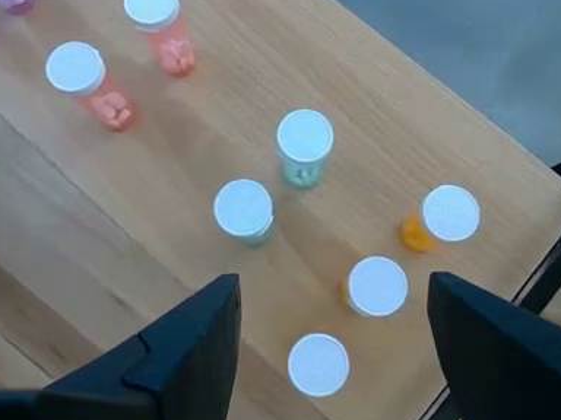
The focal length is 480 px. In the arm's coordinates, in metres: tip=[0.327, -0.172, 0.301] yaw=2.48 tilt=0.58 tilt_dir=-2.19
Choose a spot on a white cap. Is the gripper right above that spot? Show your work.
White cap: pixel (319, 360)
Spot straight below the gripper: (323, 307)
Error right in the picture ≈ -0.004 m
Error up in the picture ≈ -0.023 m
Picture right, in the arm's axes = (cos(yaw), sin(yaw)) = (cos(2.48), sin(2.48)) = (-0.789, 0.614)
Picture up, in the arm's axes = (-sin(yaw), cos(yaw)) = (-0.614, -0.789)
Move = error right × picture right + error up × picture up = -0.004 × (-0.789, 0.614) + (-0.023) × (-0.614, -0.789) = (0.017, 0.016) m
Goal = tip + move = (0.327, -0.172) + (0.017, 0.016) = (0.344, -0.156) m
Distance to move = √(0.017² + 0.016²) = 0.023 m
Lined up (within 0.02 m)? 0.023 ≥ 0.02, so no
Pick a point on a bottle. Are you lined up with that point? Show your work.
Bottle: pixel (152, 3)
Spot straight below the gripper: (323, 307)
Error right in the picture ≈ -0.085 m
Error up in the picture ≈ 0.145 m
Picture right, in the arm's axes = (cos(yaw), sin(yaw)) = (cos(2.48), sin(2.48)) = (-0.789, 0.614)
Picture up, in the arm's axes = (-sin(yaw), cos(yaw)) = (-0.614, -0.789)
Move = error right × picture right + error up × picture up = -0.085 × (-0.789, 0.614) + 0.145 × (-0.614, -0.789) = (-0.022, -0.167) m
Goal = tip + move = (0.327, -0.172) + (-0.022, -0.167) = (0.305, -0.339) m
Distance to move = √((-0.022)² + (-0.167)²) = 0.168 m
Lined up (within 0.02 m)? 0.168 ≥ 0.02, so no
